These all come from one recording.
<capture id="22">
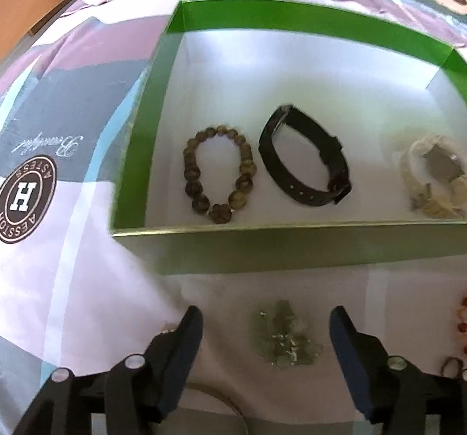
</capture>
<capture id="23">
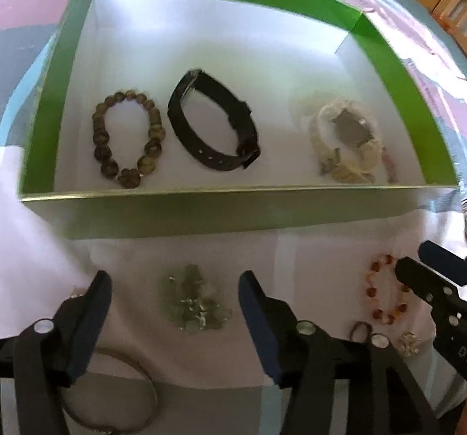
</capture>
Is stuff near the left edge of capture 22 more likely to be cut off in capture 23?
yes
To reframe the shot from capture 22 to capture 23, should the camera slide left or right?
right
